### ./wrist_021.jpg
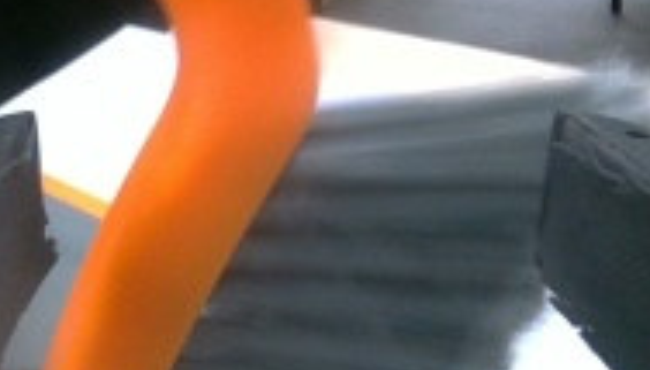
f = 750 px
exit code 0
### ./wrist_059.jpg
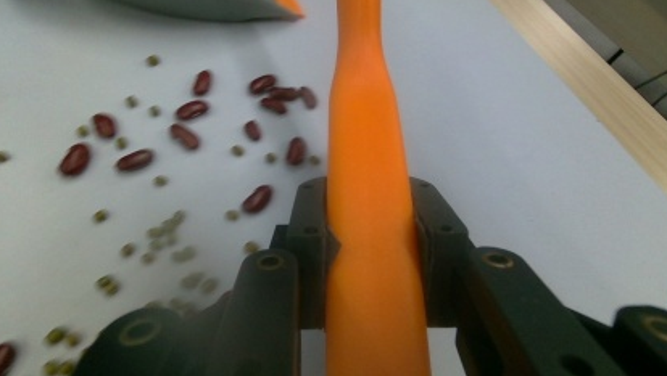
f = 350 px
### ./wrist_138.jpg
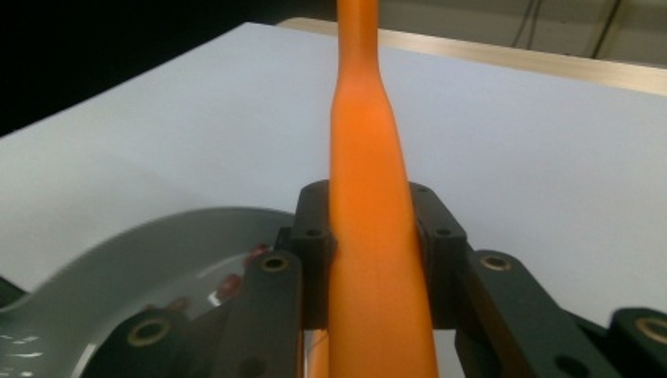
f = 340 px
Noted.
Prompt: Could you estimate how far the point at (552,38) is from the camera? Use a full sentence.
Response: From the viewpoint of this photo, the point at (552,38) is 1.200m away.

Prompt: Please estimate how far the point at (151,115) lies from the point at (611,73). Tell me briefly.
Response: Straight-line distance, the point at (151,115) to the point at (611,73): 0.481m.

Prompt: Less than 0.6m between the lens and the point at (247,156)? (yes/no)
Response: Yes.

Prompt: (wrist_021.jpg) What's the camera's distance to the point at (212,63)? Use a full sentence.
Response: Along the camera's viewing axis, the point at (212,63) is 0.082m out.

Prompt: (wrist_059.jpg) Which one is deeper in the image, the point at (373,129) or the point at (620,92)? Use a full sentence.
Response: Between the point at (620,92) and the point at (373,129), the greater distance from the camera belongs to the point at (620,92).

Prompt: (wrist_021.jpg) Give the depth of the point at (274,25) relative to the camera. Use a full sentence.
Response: The estimated depth of the point at (274,25) from the camera is 0.083m.

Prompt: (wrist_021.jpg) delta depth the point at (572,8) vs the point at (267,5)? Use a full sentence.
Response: Along the optical axis, the point at (572,8) is offset behind the point at (267,5) by 1.780m.

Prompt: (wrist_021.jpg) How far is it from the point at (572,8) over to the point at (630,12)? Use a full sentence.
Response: The straight-line distance between the point at (572,8) and the point at (630,12) is 0.126m.

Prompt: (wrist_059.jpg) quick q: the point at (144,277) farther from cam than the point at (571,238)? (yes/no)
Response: No.

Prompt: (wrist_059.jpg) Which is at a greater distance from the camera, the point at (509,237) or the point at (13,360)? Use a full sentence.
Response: Of the point at (509,237) and the point at (13,360), the more distant from the viewpoint is the point at (509,237).

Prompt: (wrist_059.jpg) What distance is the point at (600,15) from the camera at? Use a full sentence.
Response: The point at (600,15) is at a depth of 1.079m.

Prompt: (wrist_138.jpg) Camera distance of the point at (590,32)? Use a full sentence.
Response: The camera depth at the point at (590,32) is 1.141m.

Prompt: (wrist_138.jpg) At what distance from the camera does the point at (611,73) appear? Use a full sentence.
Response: Measured from the camera, the point at (611,73) is 0.356m away.

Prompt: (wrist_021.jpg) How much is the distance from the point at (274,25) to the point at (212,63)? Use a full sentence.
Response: Going straight from the point at (274,25) to the point at (212,63) covers 0.008m.

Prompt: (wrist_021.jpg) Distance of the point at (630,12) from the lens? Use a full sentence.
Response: The range from the camera to the point at (630,12) is 1.811m.

